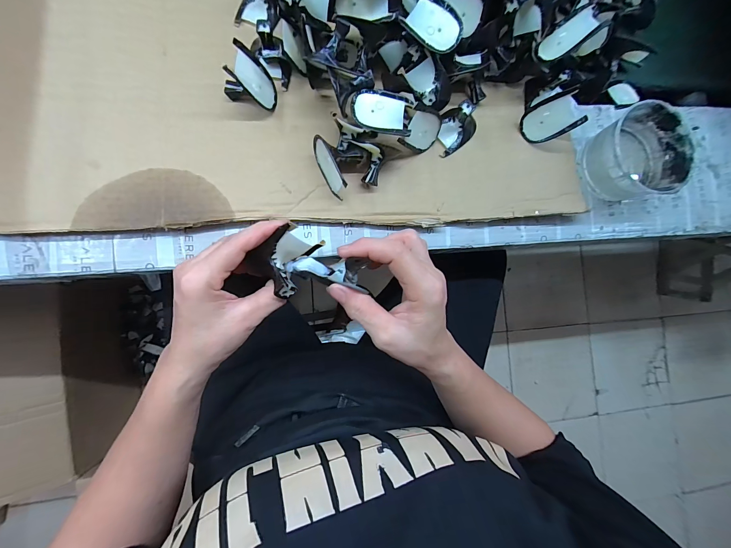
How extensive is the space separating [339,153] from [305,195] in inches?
2.41

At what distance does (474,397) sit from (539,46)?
41.2cm

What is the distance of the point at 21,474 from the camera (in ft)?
2.288

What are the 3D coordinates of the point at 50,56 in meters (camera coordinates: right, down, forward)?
(-0.348, -0.240, 0.341)

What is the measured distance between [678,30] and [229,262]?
0.734 meters

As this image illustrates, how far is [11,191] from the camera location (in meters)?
0.313

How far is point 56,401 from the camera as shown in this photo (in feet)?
2.477

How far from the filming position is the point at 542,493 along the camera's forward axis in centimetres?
23.6

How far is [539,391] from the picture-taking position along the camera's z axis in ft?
4.533

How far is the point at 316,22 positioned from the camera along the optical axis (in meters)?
0.328

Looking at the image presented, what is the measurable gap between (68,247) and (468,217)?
1.483 feet

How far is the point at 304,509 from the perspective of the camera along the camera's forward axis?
7.41 inches

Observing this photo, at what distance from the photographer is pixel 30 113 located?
1.082 feet

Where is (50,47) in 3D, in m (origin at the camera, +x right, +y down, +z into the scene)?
(-0.350, -0.252, 0.342)

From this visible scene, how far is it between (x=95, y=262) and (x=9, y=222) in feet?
0.258

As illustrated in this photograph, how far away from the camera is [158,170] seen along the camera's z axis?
0.340 meters

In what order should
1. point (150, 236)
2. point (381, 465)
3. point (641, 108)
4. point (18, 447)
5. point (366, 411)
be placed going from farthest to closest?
point (18, 447) → point (641, 108) → point (150, 236) → point (366, 411) → point (381, 465)

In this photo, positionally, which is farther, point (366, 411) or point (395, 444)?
point (366, 411)

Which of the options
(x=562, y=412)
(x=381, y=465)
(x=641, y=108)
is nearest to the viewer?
(x=381, y=465)

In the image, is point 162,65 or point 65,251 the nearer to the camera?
point 65,251

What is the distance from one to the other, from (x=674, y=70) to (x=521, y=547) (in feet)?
2.331

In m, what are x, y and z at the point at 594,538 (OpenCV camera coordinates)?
(0.146, 0.168, 0.196)

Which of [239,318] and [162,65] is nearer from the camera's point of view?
[239,318]
